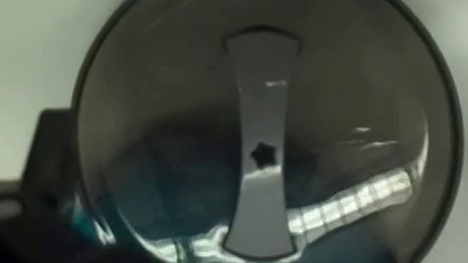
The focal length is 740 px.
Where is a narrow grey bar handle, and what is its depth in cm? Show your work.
Location: (262, 114)
Edges: (261, 259), (262, 28)
Apparent size = √((262 − 261)² + (259 − 28)²) = 231 px
True size ≈ 7.2 cm
Distance from the camera = focal length × true size / apparent size = 740 × 7.2 / 231 = 23.1 cm
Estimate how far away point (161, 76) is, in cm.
23.2
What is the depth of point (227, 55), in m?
0.22
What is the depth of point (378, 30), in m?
0.21
